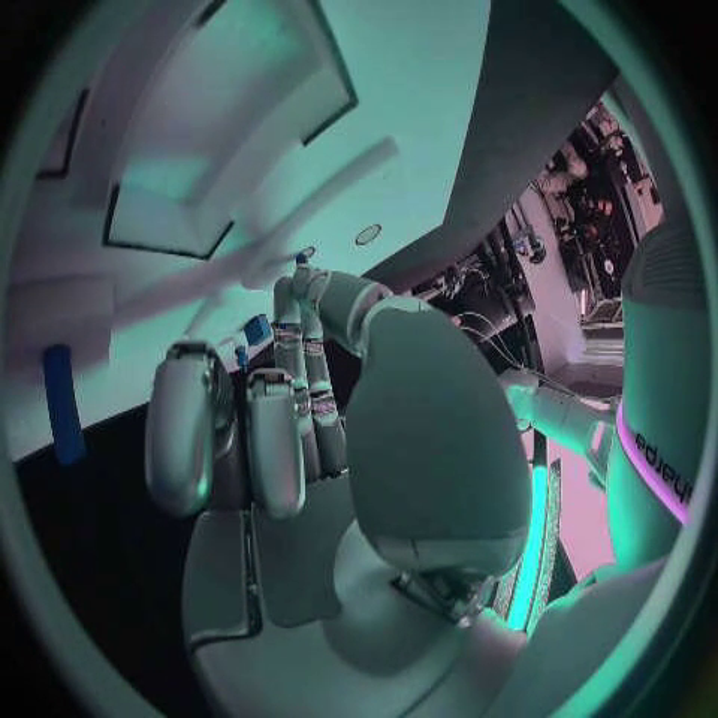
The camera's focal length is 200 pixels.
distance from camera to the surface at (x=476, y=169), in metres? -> 0.126
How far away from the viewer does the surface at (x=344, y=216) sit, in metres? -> 0.110
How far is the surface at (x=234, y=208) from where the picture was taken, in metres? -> 0.052
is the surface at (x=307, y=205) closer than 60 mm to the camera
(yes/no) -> No
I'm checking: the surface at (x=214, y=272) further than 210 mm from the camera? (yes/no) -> No
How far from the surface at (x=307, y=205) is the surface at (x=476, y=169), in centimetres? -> 15.1
